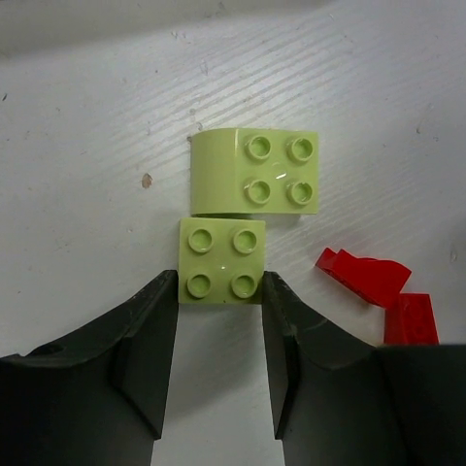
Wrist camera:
width of the lime green lego seen at <246, 170>: 31 millimetres.
the lime green lego seen at <246, 170> longest dimension: 49 millimetres.
camera depth of the lime green lego seen at <246, 170>: 141 millimetres.
